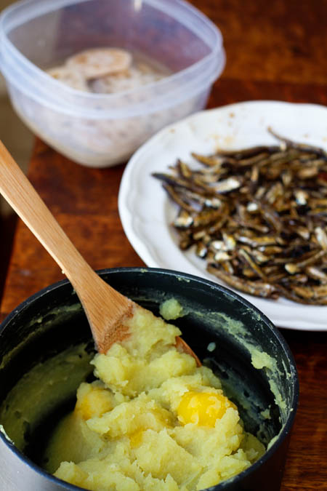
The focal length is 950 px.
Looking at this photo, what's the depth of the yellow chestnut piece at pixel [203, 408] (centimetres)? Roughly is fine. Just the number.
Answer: 54
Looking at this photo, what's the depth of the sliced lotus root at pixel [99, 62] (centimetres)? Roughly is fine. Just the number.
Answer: 81
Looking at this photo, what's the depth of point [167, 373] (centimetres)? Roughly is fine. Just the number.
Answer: 57
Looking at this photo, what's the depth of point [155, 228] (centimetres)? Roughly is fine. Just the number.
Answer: 69
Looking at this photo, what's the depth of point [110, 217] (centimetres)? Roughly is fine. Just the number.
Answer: 73
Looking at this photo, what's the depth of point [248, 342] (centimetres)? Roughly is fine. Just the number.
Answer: 57
